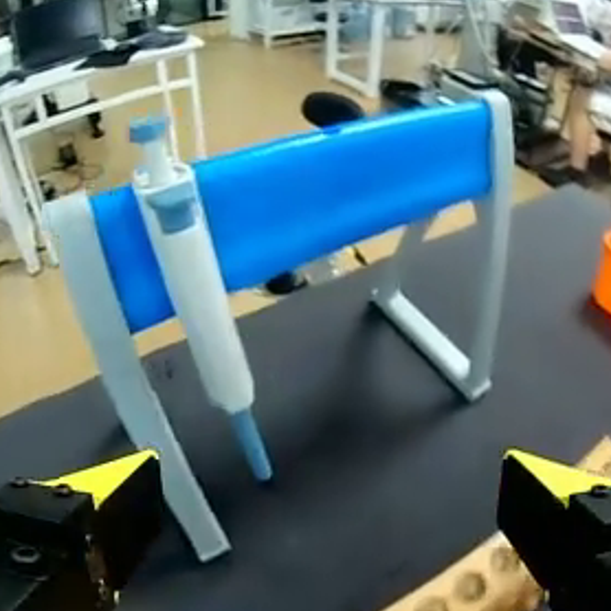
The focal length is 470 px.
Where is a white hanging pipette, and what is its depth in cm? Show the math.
Pixel: (192, 291)
Edges: (174, 308), (227, 292)
Apparent size = √((227 - 174)² + (308 - 292)²) = 55 px
True size ≈ 2.4 cm
Distance from the camera = focal length · true size / apparent size = 470 · 2.4 / 55 = 20.5 cm
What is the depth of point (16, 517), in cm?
6.1
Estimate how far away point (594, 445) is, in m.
0.393
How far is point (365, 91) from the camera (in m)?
3.010
